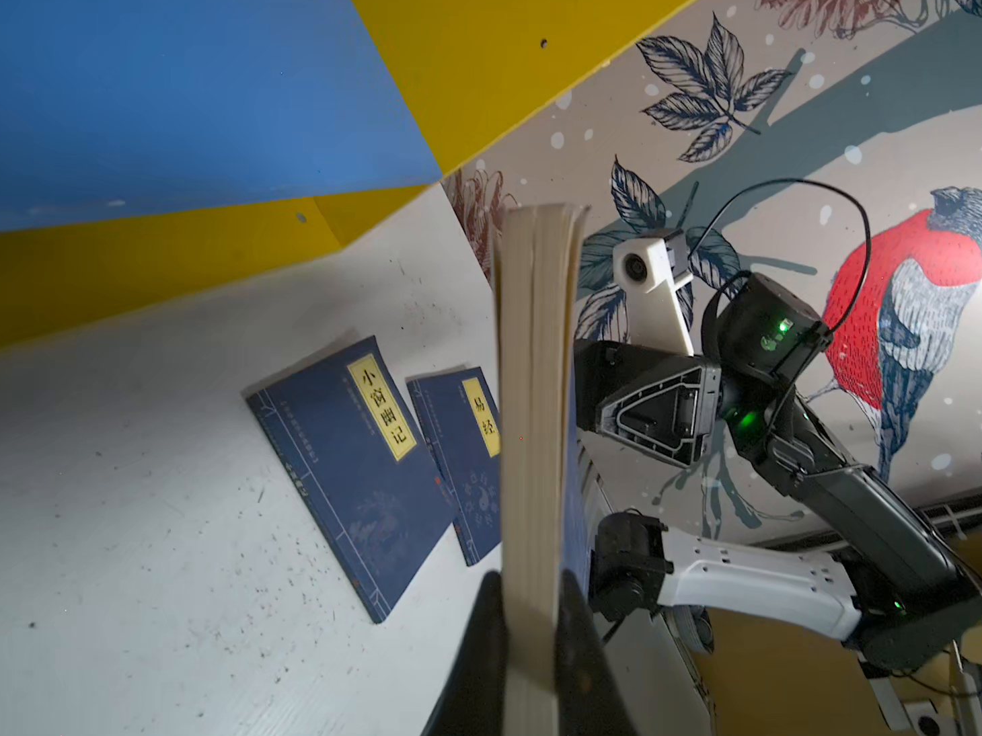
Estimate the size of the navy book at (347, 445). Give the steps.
True size ≈ 18.4 cm
Endpoints: (309, 366), (412, 578)
Apparent size = √((412 − 309)² + (578 − 366)²) = 236 px
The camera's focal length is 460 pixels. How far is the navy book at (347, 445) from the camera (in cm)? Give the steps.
Depth = focal length × true size / apparent size = 460 × 18.4 / 236 = 35.9 cm
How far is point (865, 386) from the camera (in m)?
0.671
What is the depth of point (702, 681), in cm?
89.2
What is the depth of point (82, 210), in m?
0.152
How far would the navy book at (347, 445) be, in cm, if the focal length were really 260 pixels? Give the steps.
Depth = focal length × true size / apparent size = 260 × 18.4 / 236 = 20.3 cm
